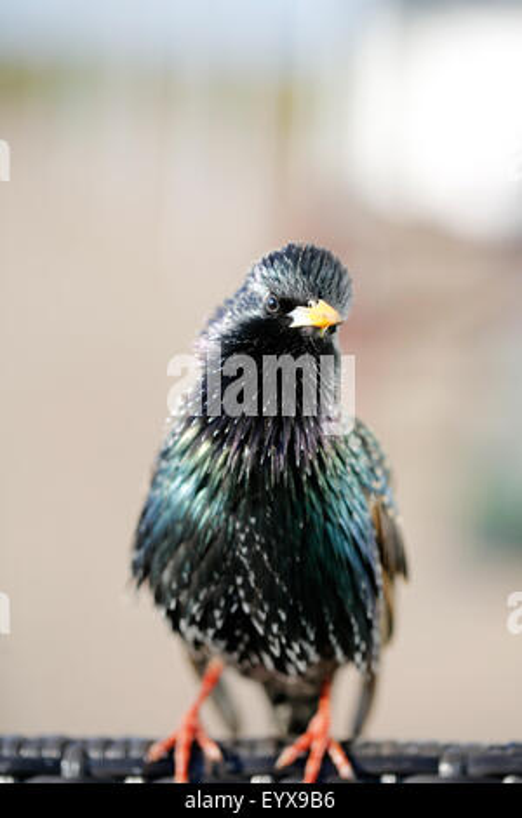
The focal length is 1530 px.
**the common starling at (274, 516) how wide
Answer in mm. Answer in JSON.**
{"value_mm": 77}

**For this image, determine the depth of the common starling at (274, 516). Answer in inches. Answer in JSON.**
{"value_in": 18.0}

